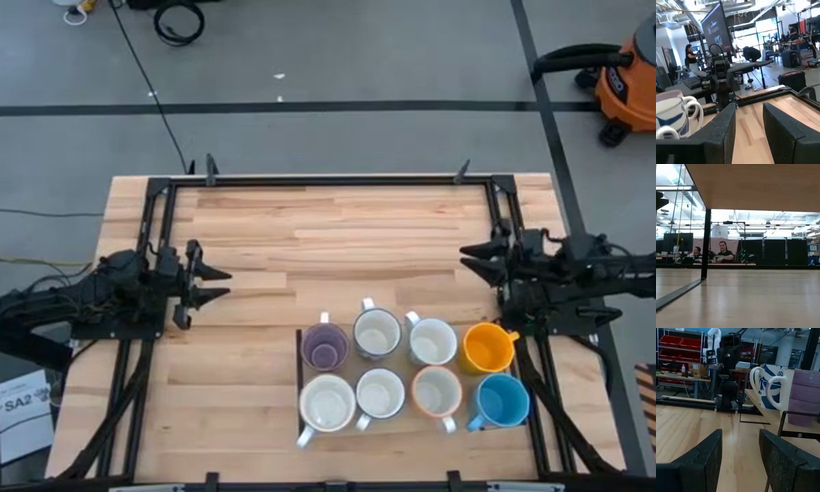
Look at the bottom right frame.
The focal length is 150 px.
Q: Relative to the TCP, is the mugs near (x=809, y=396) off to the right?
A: Yep
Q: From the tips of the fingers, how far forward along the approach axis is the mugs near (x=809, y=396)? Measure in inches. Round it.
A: About 6 in
